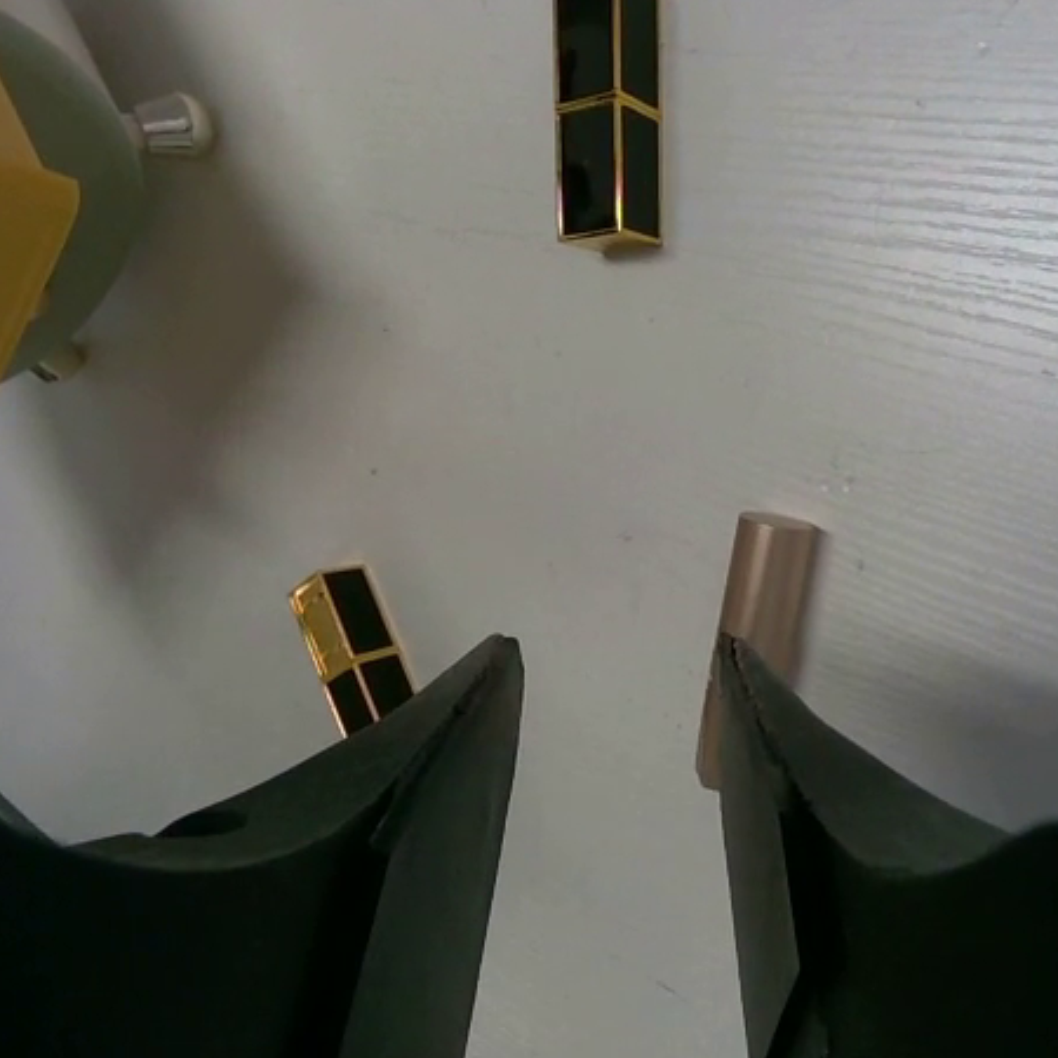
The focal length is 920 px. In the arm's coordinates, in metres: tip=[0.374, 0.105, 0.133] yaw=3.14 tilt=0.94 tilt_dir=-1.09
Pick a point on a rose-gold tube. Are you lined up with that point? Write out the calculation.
Rose-gold tube: pixel (767, 586)
Spot straight below the gripper: (873, 581)
Offset right in the picture ≈ -0.024 m
Offset up in the picture ≈ -0.002 m
Picture right, in the arm's axes = (cos(yaw), sin(yaw)) = (cos(3.14), sin(3.14)) = (-1.000, 0.002)
Picture up, in the arm's axes = (-sin(yaw), cos(yaw)) = (-0.002, -1.000)
Move = offset right × picture right + offset up × picture up = -0.024 × (-1.000, 0.002) + (-0.002) × (-0.002, -1.000) = (0.024, 0.002) m
Goal = tip + move = (0.374, 0.105) + (0.024, 0.002) = (0.398, 0.107) m
Distance to move = √(0.024² + 0.002²) = 0.024 m
Lined up (within 0.02 m)? 0.024 ≥ 0.02, so no
